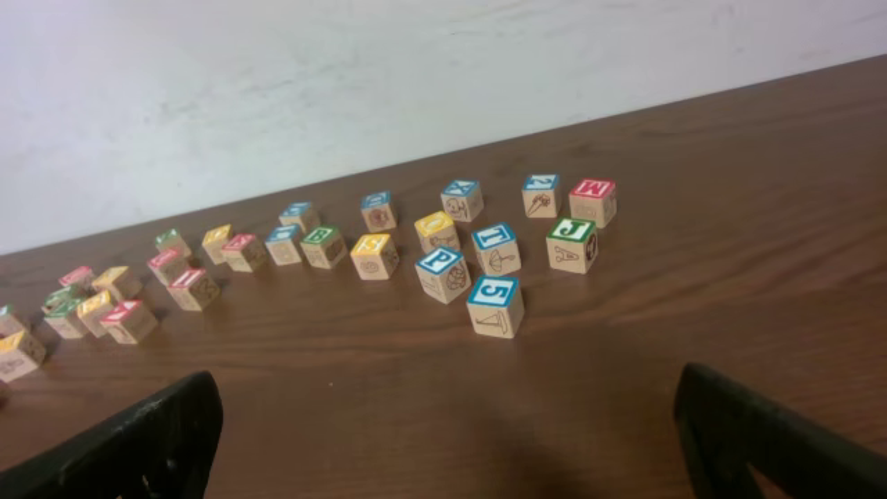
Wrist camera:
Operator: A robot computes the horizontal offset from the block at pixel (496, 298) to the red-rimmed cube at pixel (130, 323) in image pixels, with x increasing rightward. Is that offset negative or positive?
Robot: negative
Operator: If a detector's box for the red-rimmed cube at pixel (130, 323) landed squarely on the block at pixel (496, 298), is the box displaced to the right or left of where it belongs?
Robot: right
